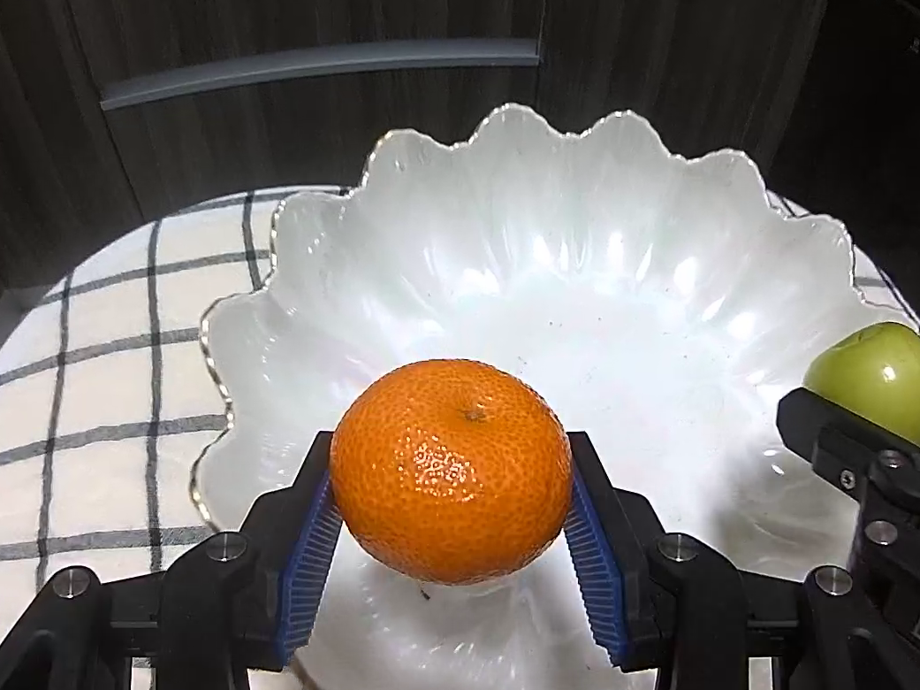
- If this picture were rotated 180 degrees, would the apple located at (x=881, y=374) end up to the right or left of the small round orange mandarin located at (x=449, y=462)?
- left
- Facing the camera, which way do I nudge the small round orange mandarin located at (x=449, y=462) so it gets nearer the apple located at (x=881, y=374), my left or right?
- left
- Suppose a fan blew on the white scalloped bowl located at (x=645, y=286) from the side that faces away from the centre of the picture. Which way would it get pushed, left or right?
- left
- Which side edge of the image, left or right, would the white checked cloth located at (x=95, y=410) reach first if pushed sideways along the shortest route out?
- left
